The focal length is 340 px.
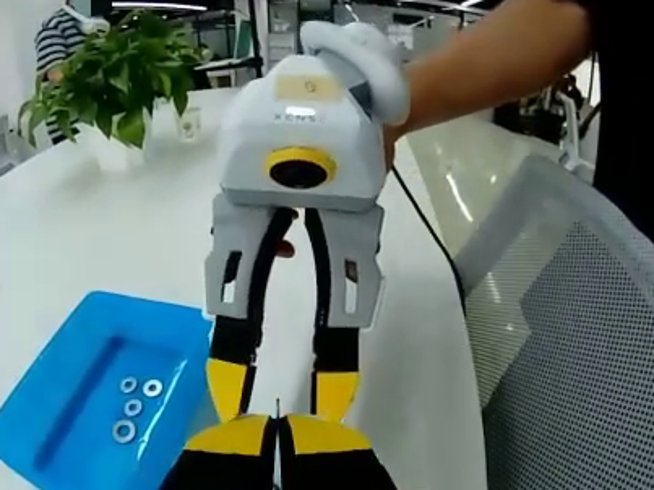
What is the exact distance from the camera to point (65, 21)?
0.90 m

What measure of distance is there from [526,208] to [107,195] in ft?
2.11

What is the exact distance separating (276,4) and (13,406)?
6760 millimetres

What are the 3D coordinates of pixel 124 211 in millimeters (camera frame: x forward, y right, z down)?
(473, -318, -57)

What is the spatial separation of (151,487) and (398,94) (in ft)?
0.81

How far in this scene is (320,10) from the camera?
5194 millimetres

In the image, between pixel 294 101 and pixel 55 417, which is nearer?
pixel 294 101

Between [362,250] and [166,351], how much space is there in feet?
0.64

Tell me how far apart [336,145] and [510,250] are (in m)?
0.29

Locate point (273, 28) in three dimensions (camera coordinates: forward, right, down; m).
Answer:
(5.378, -0.833, -4.023)

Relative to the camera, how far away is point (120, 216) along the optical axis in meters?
0.46

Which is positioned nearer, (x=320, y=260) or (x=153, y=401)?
(x=320, y=260)

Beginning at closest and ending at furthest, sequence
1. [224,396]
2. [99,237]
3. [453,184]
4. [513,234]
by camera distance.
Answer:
[224,396] < [513,234] < [99,237] < [453,184]

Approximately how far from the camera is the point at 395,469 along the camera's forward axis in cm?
19.1

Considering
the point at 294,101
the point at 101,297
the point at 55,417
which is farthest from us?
the point at 101,297

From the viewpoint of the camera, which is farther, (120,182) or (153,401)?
(120,182)

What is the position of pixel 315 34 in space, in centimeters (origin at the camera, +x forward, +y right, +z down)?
(13.0, -0.2, -9.2)

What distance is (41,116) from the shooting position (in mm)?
432

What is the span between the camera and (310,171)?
12.9 cm

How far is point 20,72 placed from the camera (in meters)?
1.72

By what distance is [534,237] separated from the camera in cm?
30.2

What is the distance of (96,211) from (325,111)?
1.708ft

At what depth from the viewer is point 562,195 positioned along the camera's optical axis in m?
0.27
